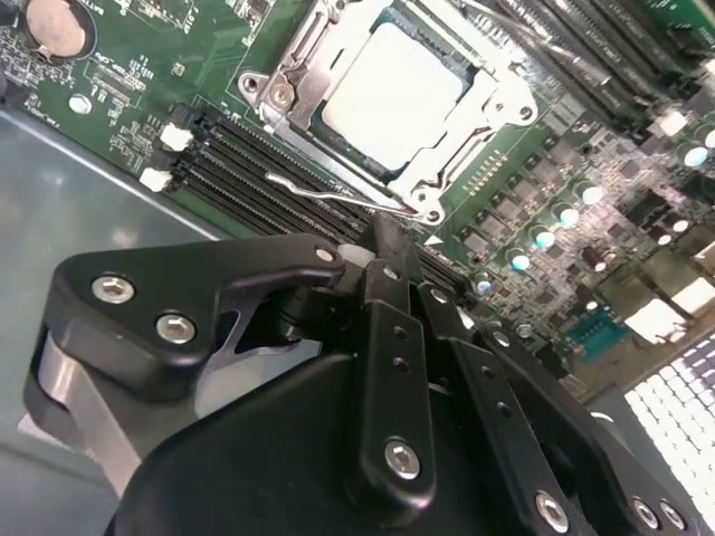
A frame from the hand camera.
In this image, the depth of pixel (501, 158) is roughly 18.8 cm.
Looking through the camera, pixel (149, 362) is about 6.7 cm away.
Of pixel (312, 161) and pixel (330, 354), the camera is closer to pixel (330, 354).
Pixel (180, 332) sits 7.2 cm from the camera.
